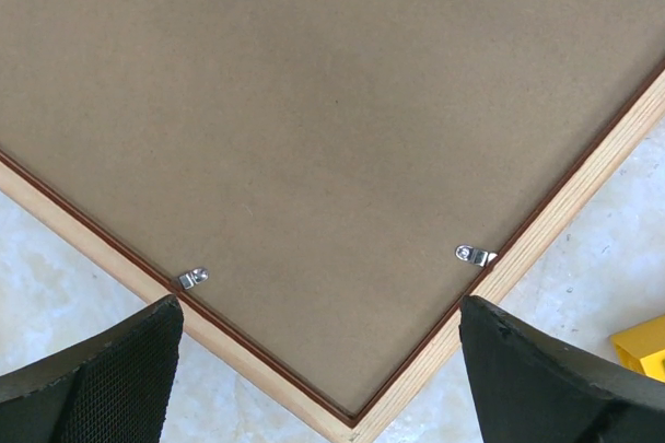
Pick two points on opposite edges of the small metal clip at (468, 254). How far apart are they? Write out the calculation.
Physical size ≈ 1.9 cm
Opposite edges: (455, 250), (492, 261)
Size in the image = sqrt((492 - 455)^2 + (261 - 250)^2) = 39 px
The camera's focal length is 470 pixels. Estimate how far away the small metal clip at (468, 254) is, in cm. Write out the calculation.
Depth = focal length * physical size / size in the image = 470 * 1.9 / 39 = 22.9 cm
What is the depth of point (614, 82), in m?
0.23
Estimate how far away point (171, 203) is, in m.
0.26
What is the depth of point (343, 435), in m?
0.26
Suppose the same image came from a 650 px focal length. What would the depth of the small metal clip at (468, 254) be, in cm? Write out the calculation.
Depth = focal length * physical size / size in the image = 650 * 1.9 / 39 = 31.7 cm
